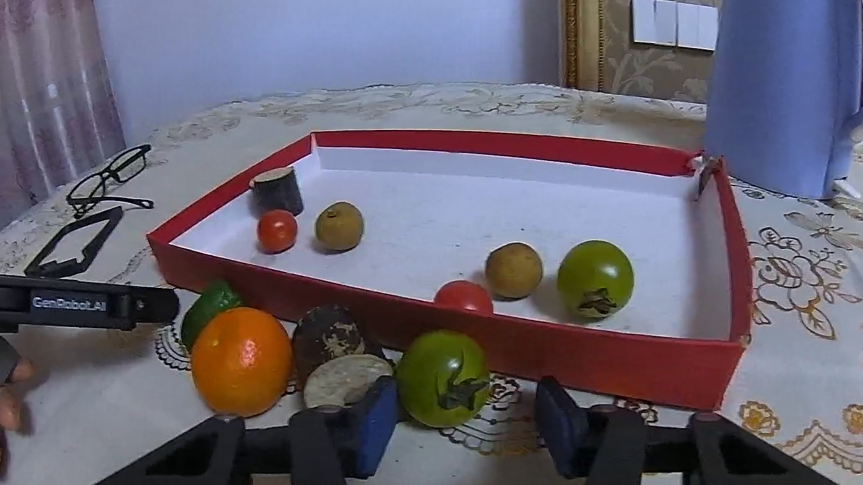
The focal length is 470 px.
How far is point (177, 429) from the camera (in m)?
0.161
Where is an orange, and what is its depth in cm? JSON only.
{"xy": [240, 356], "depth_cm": 15.3}
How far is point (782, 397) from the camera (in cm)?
15.5
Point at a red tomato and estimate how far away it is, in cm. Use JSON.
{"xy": [463, 288], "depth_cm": 19.1}
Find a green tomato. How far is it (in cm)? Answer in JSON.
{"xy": [442, 376], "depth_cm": 14.9}
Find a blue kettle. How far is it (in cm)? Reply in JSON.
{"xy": [785, 122], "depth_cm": 28.5}
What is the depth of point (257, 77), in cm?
94.9
